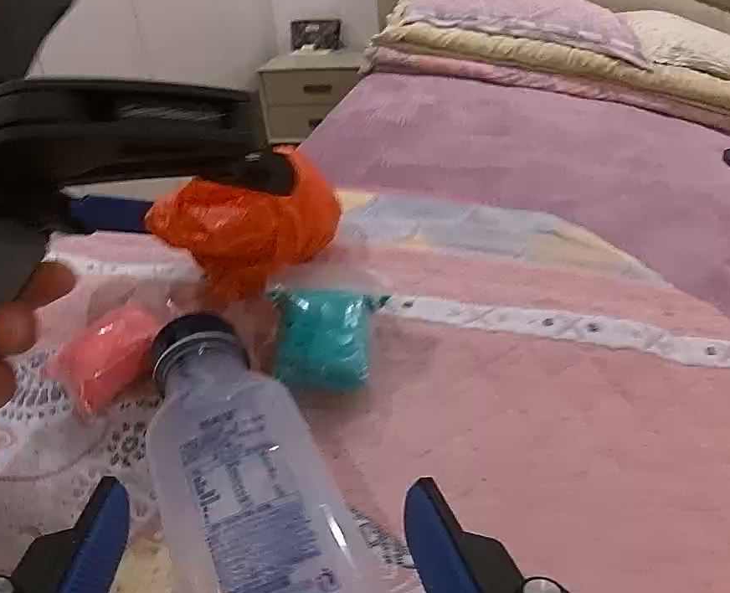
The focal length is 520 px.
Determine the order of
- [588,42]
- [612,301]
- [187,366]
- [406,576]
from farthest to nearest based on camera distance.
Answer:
[588,42] > [612,301] > [187,366] > [406,576]

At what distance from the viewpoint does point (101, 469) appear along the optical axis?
0.608 ft

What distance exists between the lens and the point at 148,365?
8.56 inches

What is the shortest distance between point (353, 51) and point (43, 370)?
204.0 centimetres

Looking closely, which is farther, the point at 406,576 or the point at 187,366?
the point at 187,366

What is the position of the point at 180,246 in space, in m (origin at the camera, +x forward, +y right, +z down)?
(0.206, -0.076, -0.022)

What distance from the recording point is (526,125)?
1.01 meters

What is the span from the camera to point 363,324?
213mm

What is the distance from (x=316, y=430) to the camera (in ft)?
0.65

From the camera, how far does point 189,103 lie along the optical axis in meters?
0.13

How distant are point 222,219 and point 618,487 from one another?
19.0 centimetres

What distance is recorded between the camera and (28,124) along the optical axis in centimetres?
9.9

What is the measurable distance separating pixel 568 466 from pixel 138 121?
0.18 m

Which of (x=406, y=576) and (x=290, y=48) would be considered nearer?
(x=406, y=576)

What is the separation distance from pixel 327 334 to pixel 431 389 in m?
0.05

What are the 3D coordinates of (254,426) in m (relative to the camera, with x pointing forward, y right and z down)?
(0.153, -0.034, 0.040)

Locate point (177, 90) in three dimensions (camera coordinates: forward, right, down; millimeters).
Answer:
(129, -49, -59)

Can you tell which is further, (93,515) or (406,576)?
(406,576)

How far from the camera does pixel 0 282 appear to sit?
12.6 cm

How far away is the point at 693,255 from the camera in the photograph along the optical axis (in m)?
0.64

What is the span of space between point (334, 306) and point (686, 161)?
1041mm

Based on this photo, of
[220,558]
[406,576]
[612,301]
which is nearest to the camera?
[220,558]

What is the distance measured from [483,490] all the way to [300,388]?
0.284 feet
